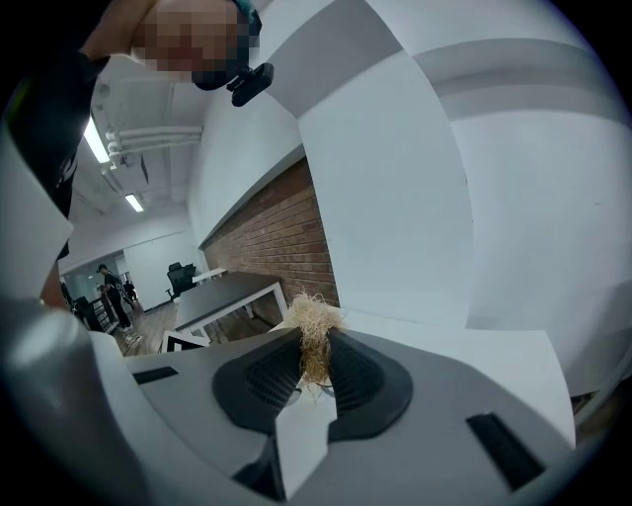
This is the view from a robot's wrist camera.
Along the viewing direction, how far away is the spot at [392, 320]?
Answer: 0.405 m
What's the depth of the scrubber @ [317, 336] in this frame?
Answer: 0.097 m
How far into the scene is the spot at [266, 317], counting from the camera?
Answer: 1.689 m
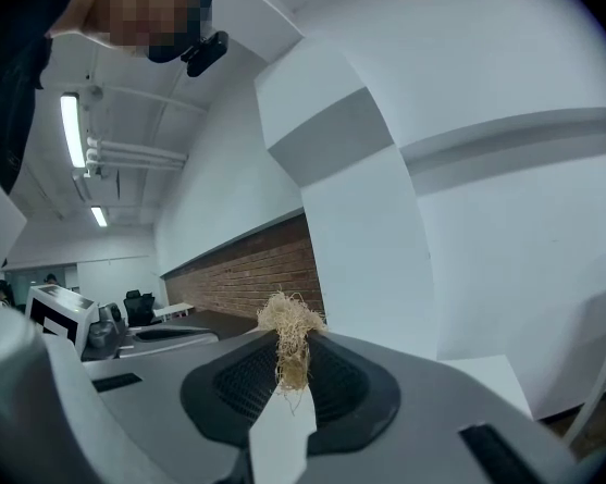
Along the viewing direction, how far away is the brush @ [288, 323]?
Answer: 0.097 m
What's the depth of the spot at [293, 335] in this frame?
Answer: 0.094 m
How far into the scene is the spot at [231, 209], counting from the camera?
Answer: 1.085 m
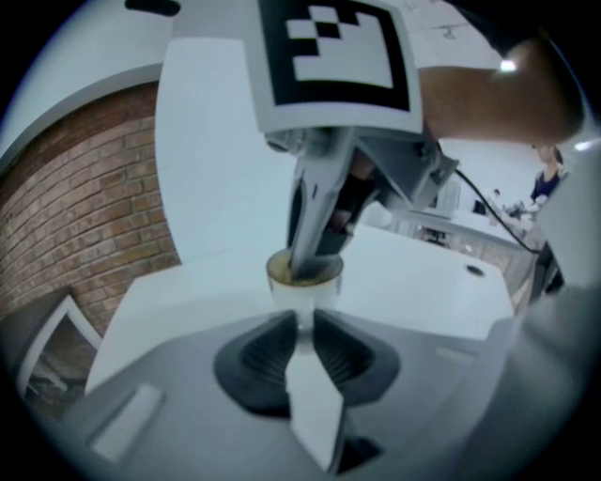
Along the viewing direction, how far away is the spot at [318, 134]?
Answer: 0.077 m
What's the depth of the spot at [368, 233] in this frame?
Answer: 0.468 m
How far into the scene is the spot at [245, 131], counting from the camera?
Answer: 0.319 m
